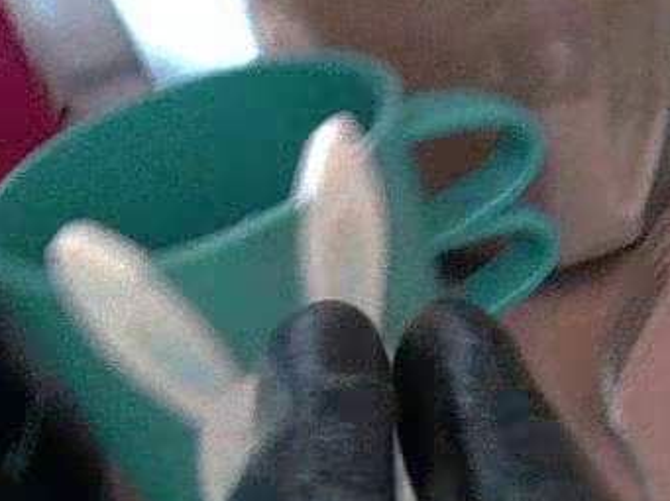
Need depth of the white utensil handle seen at x=340, y=219 from the camera. Roughly is fine. Use a full sentence.
Answer:
Relative to the camera, the white utensil handle seen at x=340, y=219 sits at a depth of 12 centimeters.
Find the depth of point x=411, y=366. Roughly is fine. Tell me briefly.
Answer:
The depth at point x=411, y=366 is 9 centimeters.
How long would a straight line from point x=619, y=445 to point x=333, y=244 be? Roughly is fine. Use a full sentence.
Answer:
The actual distance between point x=619, y=445 and point x=333, y=244 is close to 10 centimeters.
quick q: point x=333, y=244 under 5 centimeters from the cam? (Y/N)
Answer:
N.
Looking at this photo, what's the depth of point x=604, y=331? Roughly is fine. Tell me briefly.
Answer:
The image puts point x=604, y=331 at a depth of 20 centimeters.
